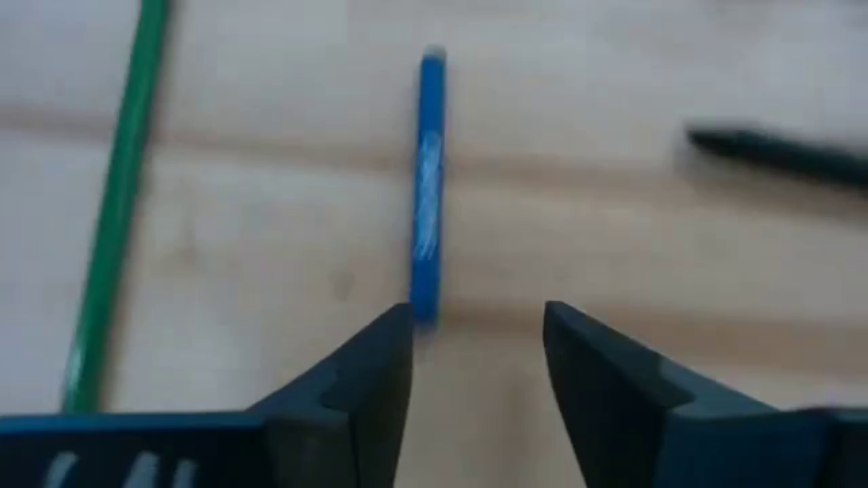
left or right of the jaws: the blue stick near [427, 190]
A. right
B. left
B. left
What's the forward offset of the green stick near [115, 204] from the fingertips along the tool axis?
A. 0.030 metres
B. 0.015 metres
A. 0.030 metres
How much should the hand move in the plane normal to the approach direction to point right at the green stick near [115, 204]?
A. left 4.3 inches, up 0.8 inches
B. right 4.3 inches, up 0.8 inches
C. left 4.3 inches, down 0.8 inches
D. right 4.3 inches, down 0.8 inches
A. left 4.3 inches, up 0.8 inches
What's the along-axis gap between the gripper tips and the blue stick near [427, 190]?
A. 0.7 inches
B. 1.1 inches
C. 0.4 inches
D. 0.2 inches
B. 1.1 inches
